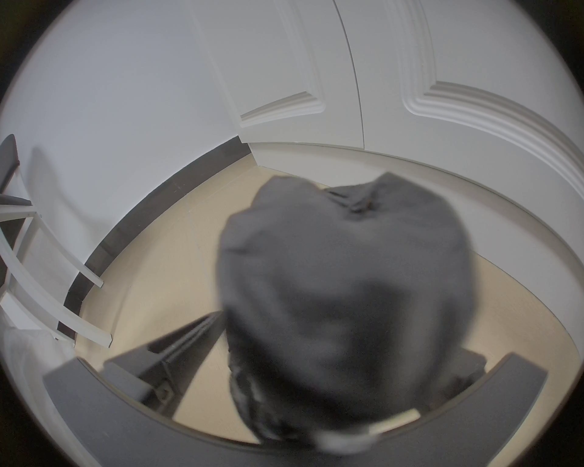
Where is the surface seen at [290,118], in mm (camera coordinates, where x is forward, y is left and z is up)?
(216, 2, 185)

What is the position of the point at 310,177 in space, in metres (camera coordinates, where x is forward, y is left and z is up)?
(0.319, -0.038, 0.120)

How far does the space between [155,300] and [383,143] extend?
42.2 cm

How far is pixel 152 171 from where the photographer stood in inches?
17.50

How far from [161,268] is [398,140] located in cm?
45.7

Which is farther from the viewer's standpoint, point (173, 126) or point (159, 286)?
point (173, 126)

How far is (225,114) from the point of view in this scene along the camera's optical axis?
0.510 m

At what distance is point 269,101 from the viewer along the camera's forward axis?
223 millimetres

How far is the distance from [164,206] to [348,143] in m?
0.685

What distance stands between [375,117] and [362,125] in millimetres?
20

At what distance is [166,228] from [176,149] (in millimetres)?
309

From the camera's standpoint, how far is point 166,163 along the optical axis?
0.463 metres

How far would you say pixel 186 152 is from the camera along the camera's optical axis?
1.622 ft

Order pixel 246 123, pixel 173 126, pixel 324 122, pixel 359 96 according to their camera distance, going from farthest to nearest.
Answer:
1. pixel 173 126
2. pixel 246 123
3. pixel 324 122
4. pixel 359 96

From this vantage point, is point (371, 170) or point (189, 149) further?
point (189, 149)

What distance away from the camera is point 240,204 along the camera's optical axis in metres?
0.347

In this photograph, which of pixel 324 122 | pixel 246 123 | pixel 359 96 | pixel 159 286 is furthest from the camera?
pixel 246 123

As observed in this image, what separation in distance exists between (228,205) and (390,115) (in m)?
0.357

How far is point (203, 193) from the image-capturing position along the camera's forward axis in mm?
492

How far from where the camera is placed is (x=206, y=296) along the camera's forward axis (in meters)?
0.199

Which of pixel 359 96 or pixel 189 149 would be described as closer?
pixel 359 96

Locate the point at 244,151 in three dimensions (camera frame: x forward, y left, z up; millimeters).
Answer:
(634, 210, 369)

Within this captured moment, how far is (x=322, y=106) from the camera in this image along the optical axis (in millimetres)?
163
